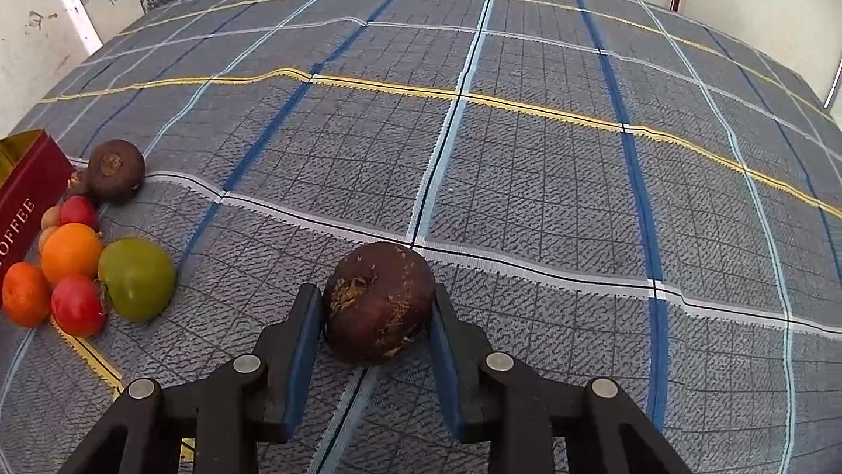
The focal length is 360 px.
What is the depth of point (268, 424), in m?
0.063
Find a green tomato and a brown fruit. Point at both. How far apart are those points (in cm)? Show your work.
Green tomato: at (135, 269), depth ≈ 12.3 cm
Brown fruit: at (379, 290), depth ≈ 10.3 cm
Gap in the image plane ≈ 9.9 cm
Depth gap = 12.3 - 10.3 = 2.0 cm
Distance = sqrt(gap in the image plane^2 + depth gap^2) = sqrt(9.9^2 + 2.0^2) = 10.1 cm
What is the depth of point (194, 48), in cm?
34.7
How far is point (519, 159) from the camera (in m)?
0.168
